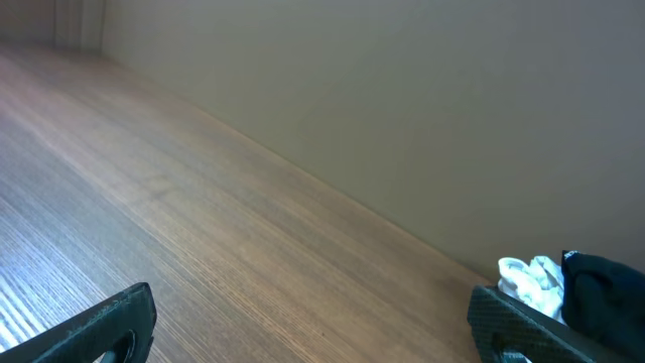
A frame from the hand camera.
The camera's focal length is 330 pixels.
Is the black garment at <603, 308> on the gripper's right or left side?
Should be right.
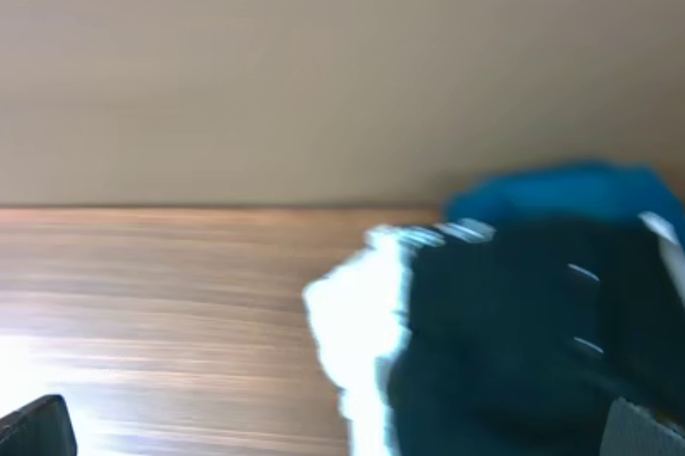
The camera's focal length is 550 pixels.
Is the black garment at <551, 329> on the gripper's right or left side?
Should be right.
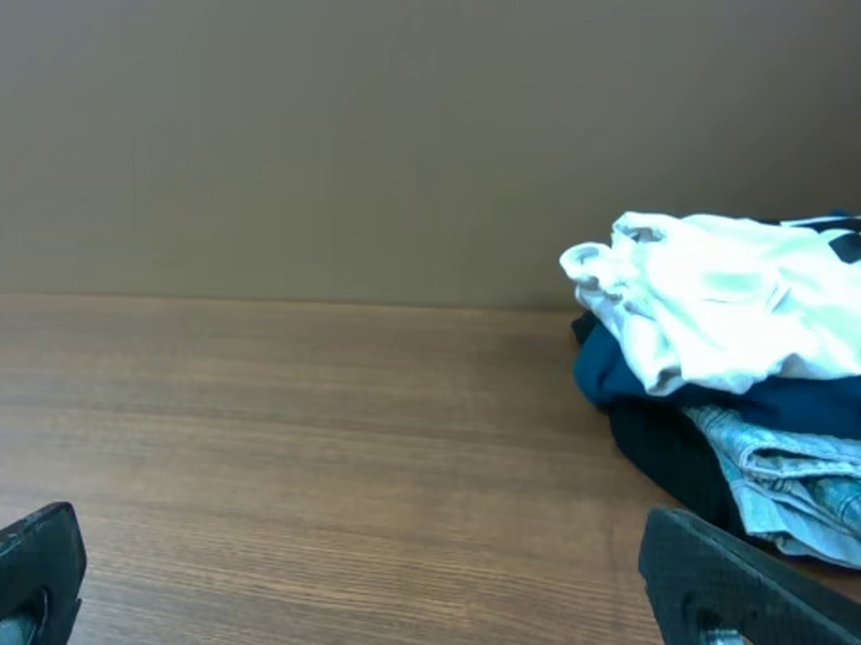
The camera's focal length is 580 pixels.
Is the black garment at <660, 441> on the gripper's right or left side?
Should be right.
